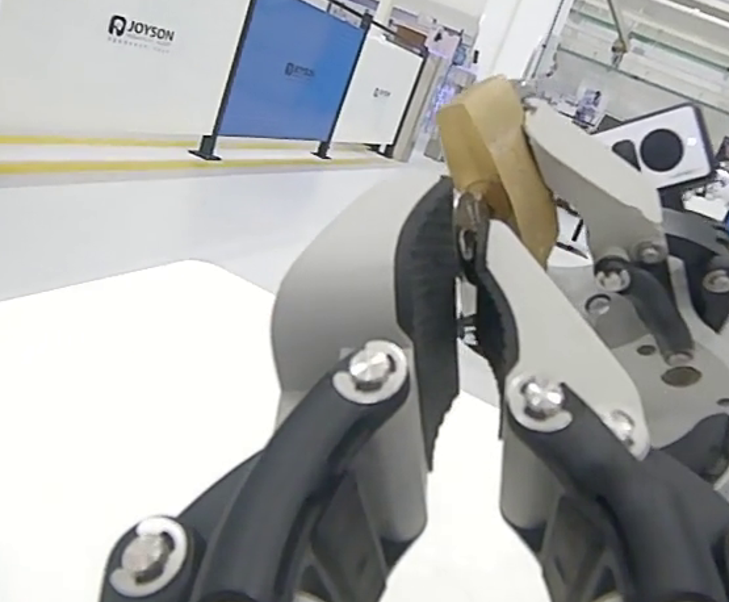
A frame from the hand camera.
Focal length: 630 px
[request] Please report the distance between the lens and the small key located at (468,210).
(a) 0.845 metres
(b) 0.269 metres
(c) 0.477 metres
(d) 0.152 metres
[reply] (d) 0.152 metres
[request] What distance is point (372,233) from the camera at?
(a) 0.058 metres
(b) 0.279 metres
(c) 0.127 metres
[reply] (c) 0.127 metres
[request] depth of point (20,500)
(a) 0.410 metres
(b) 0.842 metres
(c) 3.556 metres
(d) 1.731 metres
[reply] (a) 0.410 metres
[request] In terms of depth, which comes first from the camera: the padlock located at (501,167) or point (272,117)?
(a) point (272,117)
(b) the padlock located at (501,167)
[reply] (b) the padlock located at (501,167)
